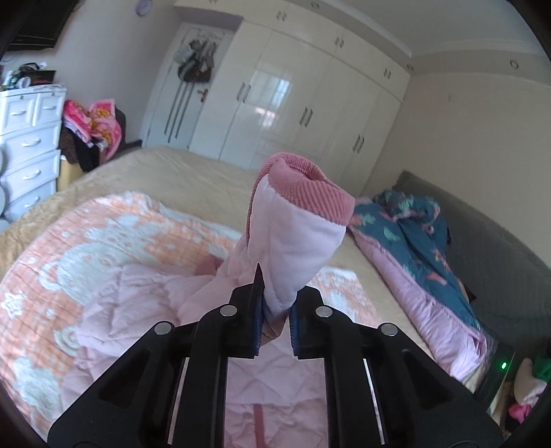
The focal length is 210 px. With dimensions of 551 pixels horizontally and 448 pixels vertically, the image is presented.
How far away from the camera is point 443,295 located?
2.134 feet

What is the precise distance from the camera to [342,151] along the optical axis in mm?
2603

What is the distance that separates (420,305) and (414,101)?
275.1 centimetres

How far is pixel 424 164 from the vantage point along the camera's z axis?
6.218 ft

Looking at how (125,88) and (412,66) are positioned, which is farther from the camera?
(412,66)

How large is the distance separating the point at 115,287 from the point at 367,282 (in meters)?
0.87

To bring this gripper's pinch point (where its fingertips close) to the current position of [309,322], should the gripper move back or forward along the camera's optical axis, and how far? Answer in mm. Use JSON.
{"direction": "back", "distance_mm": 57}

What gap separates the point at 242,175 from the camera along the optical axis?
146.6 cm

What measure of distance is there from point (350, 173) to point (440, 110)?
154.6 cm

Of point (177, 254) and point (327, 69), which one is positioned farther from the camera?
point (327, 69)

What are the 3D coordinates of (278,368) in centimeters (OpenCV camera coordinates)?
(0.6, 24.4, 28.7)

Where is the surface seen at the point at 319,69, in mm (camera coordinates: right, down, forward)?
(542, -1834, 2079)

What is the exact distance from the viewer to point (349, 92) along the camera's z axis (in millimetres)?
2240

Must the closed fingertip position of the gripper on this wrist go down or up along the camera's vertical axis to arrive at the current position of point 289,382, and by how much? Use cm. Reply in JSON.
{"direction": "down", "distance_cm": 22.9}

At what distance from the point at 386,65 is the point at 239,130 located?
226.9 cm

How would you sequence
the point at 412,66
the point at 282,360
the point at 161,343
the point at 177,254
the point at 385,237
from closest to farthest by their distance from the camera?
1. the point at 161,343
2. the point at 282,360
3. the point at 177,254
4. the point at 385,237
5. the point at 412,66

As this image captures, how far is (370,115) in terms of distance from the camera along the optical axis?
240.2 centimetres

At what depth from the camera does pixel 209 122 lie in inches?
88.51

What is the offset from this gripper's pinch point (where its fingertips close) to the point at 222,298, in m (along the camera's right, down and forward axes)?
(-0.043, 0.030, 0.033)

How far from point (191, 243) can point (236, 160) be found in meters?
2.09

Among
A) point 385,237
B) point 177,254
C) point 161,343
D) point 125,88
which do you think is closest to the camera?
point 161,343

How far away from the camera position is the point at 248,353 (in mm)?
62

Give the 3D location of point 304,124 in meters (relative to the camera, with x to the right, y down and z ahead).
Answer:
(0.362, -1.165, 2.401)

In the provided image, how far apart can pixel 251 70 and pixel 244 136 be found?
33.09 inches

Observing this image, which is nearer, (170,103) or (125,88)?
(125,88)

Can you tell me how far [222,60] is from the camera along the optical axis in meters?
1.92

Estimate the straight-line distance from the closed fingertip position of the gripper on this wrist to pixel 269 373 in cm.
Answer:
25.2
